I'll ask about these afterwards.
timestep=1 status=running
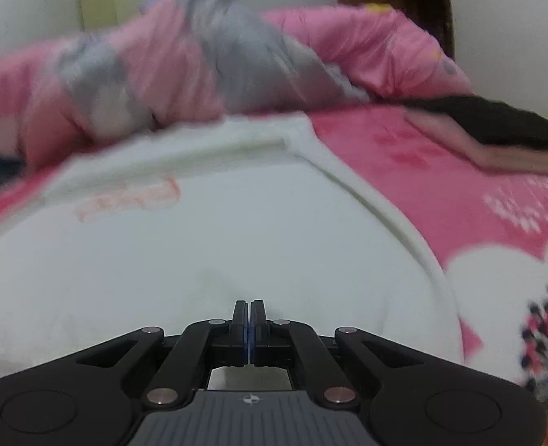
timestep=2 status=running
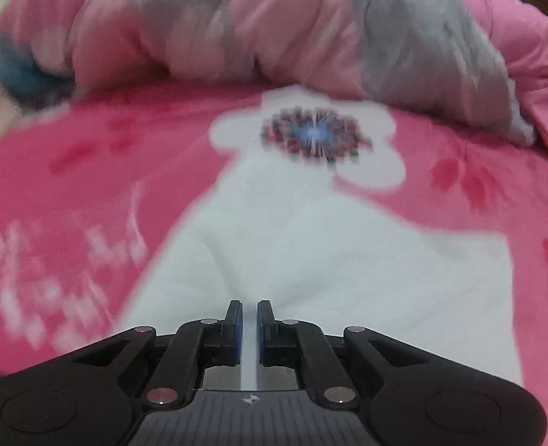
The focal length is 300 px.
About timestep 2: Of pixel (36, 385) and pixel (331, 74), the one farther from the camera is pixel (331, 74).
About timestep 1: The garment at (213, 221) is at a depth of 24.7 cm.
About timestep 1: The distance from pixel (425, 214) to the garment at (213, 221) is 18.3 cm.
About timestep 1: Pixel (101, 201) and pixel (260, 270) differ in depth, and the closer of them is pixel (260, 270).
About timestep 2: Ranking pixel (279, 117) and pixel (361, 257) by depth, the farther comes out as pixel (279, 117).
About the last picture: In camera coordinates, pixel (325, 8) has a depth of 32.7 cm.
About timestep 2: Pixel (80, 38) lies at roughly 33.6 cm from the camera.
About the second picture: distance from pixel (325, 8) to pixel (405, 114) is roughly 18.4 cm
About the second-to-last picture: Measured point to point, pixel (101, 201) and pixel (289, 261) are 25.5 cm apart.
